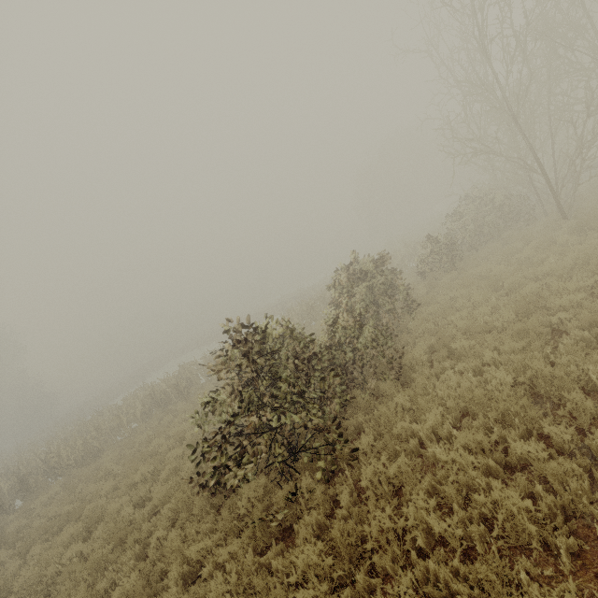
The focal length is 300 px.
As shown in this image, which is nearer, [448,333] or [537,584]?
[537,584]

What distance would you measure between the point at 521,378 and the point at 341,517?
4098 mm

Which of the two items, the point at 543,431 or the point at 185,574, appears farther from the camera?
the point at 185,574

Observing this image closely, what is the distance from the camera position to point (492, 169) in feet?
62.7

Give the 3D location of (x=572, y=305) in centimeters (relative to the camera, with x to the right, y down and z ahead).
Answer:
(678, 15, 741)

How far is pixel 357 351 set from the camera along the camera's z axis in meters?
8.66

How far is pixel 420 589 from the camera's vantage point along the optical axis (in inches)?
146

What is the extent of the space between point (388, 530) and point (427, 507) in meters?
0.63

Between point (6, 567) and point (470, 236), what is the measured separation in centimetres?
2306

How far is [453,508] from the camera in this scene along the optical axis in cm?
417

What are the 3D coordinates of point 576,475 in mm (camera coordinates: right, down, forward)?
(3643, 2316, 3932)

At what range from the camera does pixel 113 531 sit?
7.67 metres

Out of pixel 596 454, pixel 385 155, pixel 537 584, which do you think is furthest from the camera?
pixel 385 155

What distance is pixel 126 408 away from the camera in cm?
1948

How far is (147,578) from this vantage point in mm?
5824

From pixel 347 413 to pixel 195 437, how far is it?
6.82m

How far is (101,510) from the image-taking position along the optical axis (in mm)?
9000

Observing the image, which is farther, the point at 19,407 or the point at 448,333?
the point at 19,407

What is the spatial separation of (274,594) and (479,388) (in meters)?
5.09

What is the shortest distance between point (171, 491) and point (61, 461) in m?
11.4

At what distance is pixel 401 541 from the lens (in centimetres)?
409

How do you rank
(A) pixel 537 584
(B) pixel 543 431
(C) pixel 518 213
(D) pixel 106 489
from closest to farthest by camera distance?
(A) pixel 537 584 → (B) pixel 543 431 → (D) pixel 106 489 → (C) pixel 518 213
